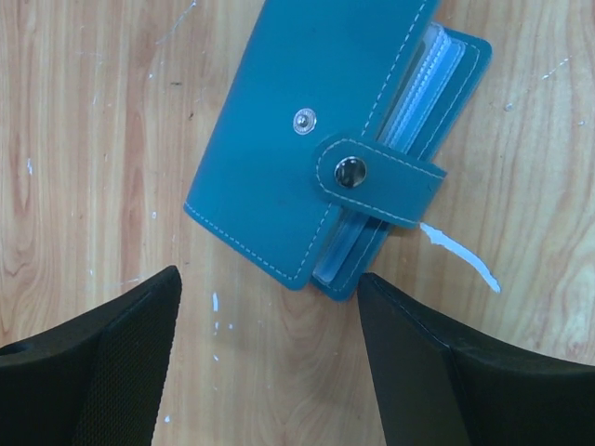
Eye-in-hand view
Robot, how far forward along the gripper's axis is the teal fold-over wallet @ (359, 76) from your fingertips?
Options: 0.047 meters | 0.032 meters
0.032 meters
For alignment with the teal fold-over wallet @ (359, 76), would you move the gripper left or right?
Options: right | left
right
